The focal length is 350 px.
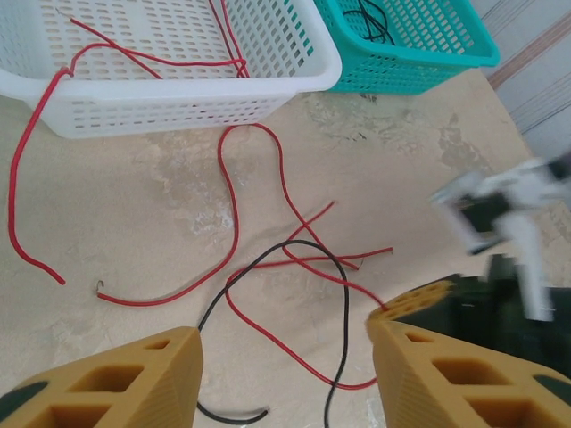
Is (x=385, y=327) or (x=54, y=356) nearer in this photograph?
(x=385, y=327)

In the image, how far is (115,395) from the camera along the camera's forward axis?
0.060 m

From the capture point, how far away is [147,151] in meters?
0.312

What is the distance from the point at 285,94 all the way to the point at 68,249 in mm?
201

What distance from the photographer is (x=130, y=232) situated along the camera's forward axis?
27.9 cm

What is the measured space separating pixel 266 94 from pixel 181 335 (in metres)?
0.211

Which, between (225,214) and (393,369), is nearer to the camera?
(393,369)

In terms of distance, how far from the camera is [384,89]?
467 mm

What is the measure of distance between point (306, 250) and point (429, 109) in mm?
331

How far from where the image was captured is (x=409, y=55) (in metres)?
0.354

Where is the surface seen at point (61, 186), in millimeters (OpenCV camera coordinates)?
(-174, -20, 271)

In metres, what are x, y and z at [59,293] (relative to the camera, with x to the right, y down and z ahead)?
(-0.157, 0.058, 0.243)

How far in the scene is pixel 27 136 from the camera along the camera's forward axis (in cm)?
18.2

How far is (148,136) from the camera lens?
319 mm

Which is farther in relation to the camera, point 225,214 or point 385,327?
point 225,214

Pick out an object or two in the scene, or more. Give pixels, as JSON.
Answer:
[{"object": "cables", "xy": [234, 215]}]

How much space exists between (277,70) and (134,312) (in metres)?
0.257

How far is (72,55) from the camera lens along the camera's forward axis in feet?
1.027
